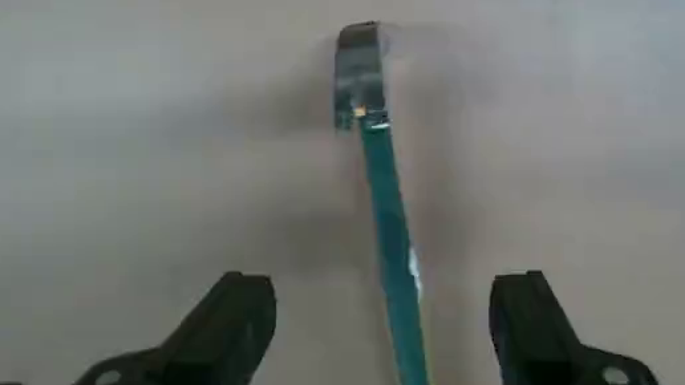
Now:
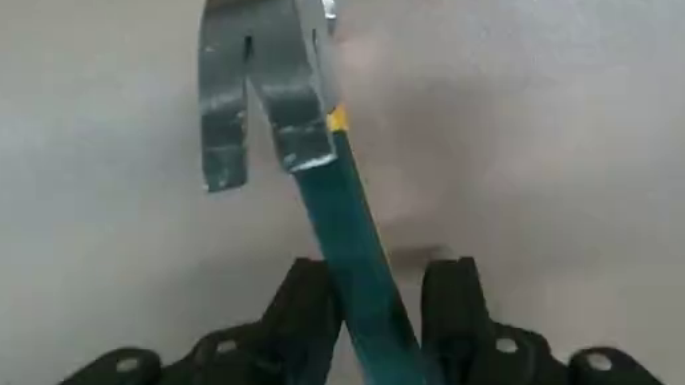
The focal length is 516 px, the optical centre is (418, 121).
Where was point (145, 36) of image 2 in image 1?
[271, 38]
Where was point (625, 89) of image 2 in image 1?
[552, 111]
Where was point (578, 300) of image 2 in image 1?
[507, 233]
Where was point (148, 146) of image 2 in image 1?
[263, 104]
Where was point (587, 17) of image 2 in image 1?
[536, 66]
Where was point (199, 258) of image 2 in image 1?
[284, 176]
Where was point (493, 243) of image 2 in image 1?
[462, 191]
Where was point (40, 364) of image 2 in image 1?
[176, 228]
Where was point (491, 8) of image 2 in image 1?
[481, 52]
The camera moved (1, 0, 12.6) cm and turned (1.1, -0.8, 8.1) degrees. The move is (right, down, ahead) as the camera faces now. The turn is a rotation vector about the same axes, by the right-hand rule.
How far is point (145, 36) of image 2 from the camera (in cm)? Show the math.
Same point in image 1: (271, 38)
Lens distortion: small
With the camera's turn undone = (271, 38) rotated by (-1.1, 0.8, -8.1) degrees = (270, 69)
Disparity in x = 270 - 145 = 125 px
Pixels from centre = 270 - 418 = -148 px
Depth = (focal length · move right - pixels from centre · move ahead) / disparity = (516 · 1 - (-148) · 12.6) / 125 = (516 - (-1864.8)) / 125 = 2380.8 / 125 = 19.0 cm
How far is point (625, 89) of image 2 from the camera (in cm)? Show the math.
Same point in image 1: (552, 111)
Lens distortion: small
With the camera's turn undone = (552, 111) rotated by (-1.1, 0.8, -8.1) degrees = (558, 102)
Disparity in x = 558 - 625 = -67 px
Pixels from centre = 558 - 418 = 140 px
Depth = (focal length · move right - pixels from centre · move ahead) / disparity = (516 · 1 - 140 · 12.6) / (-67) = (516 - 1764) / (-67) = -1248 / (-67) = 18.6 cm
